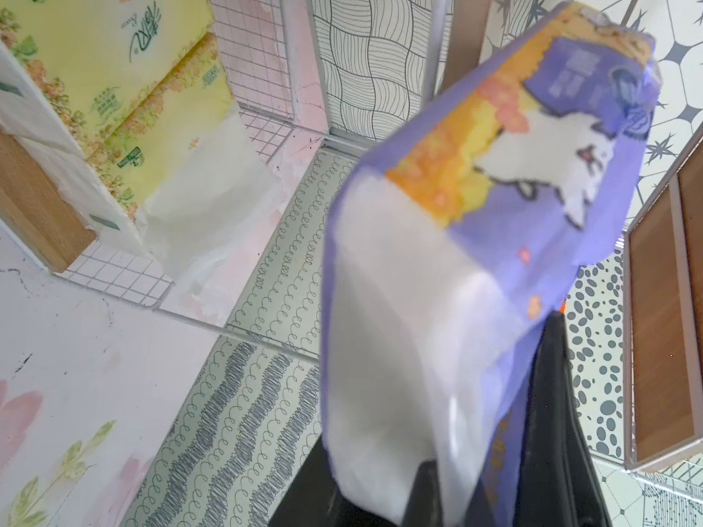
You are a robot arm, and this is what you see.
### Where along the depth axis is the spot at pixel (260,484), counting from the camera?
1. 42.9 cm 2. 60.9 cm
2. 60.9 cm

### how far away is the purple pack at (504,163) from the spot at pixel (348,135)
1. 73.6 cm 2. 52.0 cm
1. 73.6 cm

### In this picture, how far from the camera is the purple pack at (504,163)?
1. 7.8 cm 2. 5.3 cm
1. 7.8 cm

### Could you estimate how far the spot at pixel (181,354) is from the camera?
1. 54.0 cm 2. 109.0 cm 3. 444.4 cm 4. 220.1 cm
1. 54.0 cm

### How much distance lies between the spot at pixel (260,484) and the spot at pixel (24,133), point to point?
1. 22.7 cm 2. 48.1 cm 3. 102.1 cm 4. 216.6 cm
2. 48.1 cm

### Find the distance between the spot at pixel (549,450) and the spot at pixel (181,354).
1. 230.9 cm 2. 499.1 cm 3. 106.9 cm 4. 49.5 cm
4. 49.5 cm

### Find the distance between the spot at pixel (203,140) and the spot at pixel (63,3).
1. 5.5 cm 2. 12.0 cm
2. 12.0 cm

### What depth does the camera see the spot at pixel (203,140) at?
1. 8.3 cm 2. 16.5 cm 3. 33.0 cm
3. 33.0 cm

